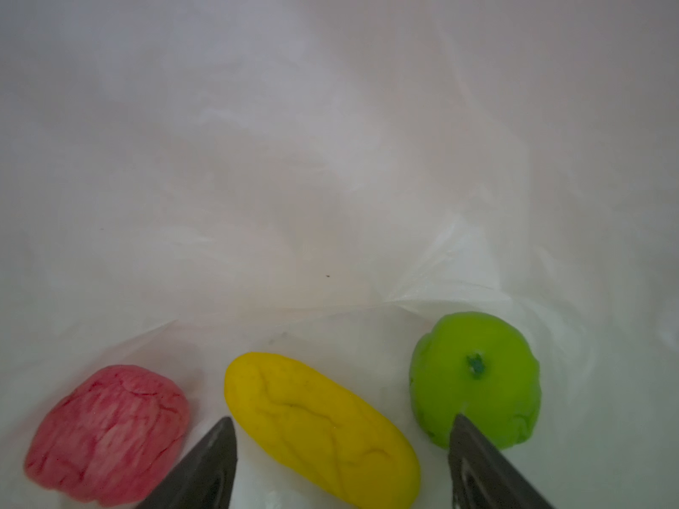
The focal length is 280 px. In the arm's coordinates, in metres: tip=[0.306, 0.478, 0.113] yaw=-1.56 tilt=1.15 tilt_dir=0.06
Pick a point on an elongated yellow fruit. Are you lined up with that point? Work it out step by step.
Elongated yellow fruit: at (317, 428)
Going straight down, the gripper lands at: (352, 462)
Offset right in the picture ≈ -0.019 m
Offset up in the picture ≈ 0.015 m
Picture right, in the arm's axes = (cos(yaw), sin(yaw)) = (cos(-1.56), sin(-1.56)) = (0.011, -1.000)
Picture up, in the arm's axes = (-sin(yaw), cos(yaw)) = (1.000, 0.011)
Move = offset right × picture right + offset up × picture up = -0.019 × (0.011, -1.000) + 0.015 × (1.000, 0.011) = (0.015, 0.019) m
New position = tip + move = (0.306, 0.478) + (0.015, 0.019) = (0.321, 0.497) m
Length of the move = √(0.015² + 0.019²) = 0.024 m
Lined up (within 0.02 m)? 0.024 ≥ 0.02, so no
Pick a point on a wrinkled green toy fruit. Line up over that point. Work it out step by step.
Wrinkled green toy fruit: at (475, 366)
Going straight down, the gripper lands at: (352, 462)
Offset right in the picture ≈ 0.067 m
Offset up in the picture ≈ 0.037 m
Picture right, in the arm's axes = (cos(yaw), sin(yaw)) = (cos(-1.56), sin(-1.56)) = (0.011, -1.000)
Picture up, in the arm's axes = (-sin(yaw), cos(yaw)) = (1.000, 0.011)
Move = offset right × picture right + offset up × picture up = 0.067 × (0.011, -1.000) + 0.037 × (1.000, 0.011) = (0.038, -0.067) m
New position = tip + move = (0.306, 0.478) + (0.038, -0.067) = (0.344, 0.411) m
Length of the move = √(0.038² + (-0.067)²) = 0.077 m
Lined up already (within 0.02 m)? 0.077 ≥ 0.02, so no
